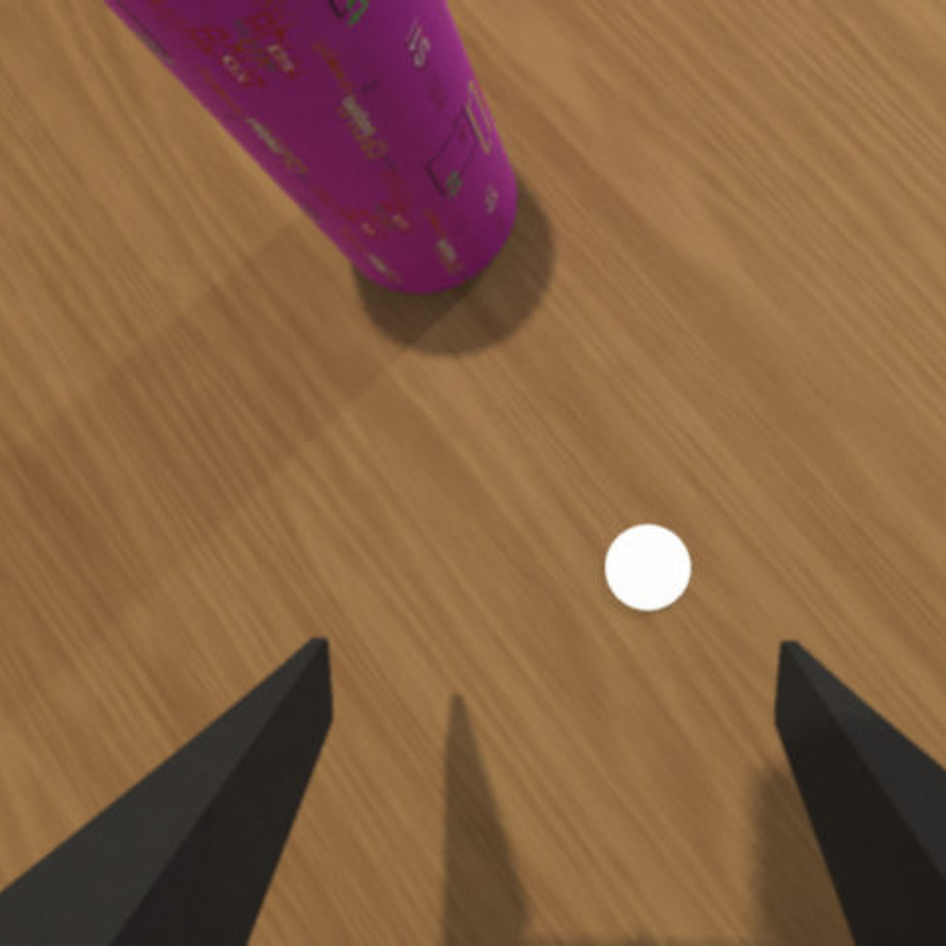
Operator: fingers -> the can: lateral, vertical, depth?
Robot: 38 mm left; 98 mm up; 32 mm forward
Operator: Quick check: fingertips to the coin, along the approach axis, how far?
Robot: 67 mm
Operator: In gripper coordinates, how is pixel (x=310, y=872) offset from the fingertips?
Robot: 64 mm left; 83 mm down; 47 mm forward
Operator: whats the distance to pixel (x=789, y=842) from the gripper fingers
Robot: 94 mm
